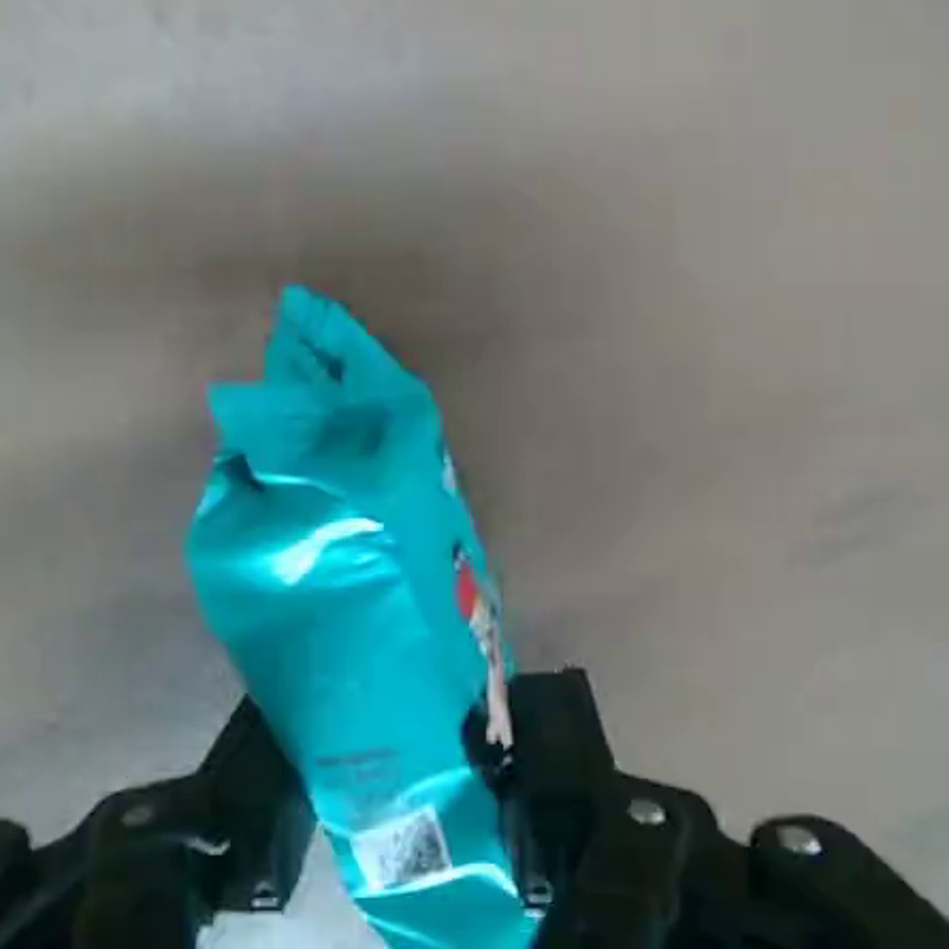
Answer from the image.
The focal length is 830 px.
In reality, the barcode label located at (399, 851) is 13mm wide.
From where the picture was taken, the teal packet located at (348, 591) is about 99mm away.
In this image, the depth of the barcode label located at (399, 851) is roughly 113mm.
